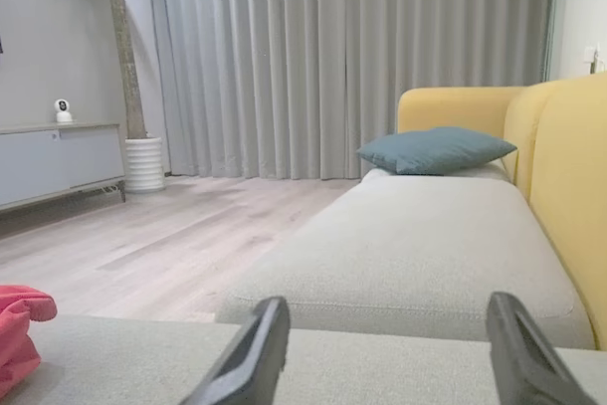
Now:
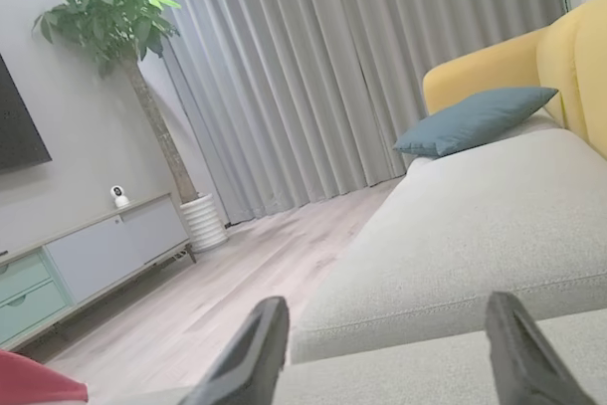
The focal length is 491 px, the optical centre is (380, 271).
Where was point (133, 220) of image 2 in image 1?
[72, 140]
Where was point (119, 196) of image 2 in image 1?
[63, 111]
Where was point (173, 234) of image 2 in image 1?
[109, 167]
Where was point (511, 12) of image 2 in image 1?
[497, 62]
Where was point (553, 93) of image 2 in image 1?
[512, 149]
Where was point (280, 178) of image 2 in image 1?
[235, 144]
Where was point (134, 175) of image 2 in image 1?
[86, 95]
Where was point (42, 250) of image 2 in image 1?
out of view
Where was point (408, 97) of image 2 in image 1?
[382, 107]
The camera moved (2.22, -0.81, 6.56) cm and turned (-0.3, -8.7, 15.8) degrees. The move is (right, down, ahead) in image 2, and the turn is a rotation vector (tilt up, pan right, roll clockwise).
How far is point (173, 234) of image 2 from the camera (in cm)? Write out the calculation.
Same point in image 1: (109, 167)
Lens distortion: small
Without the rotation = (109, 167) rotated by (0.3, 8.7, -15.8) degrees = (182, 234)
Parallax in x = 182 − 173 = 9 px, too small to triangulate
Estimated depth ≈ 311.3 cm
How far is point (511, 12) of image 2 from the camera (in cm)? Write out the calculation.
Same point in image 1: (497, 62)
Lens distortion: small
Without the rotation = (497, 62) rotated by (0.3, 8.7, -15.8) degrees = (513, 15)
Parallax in y = 15 − 12 = 3 px, too small to triangulate
Estimated depth ≈ 326.9 cm
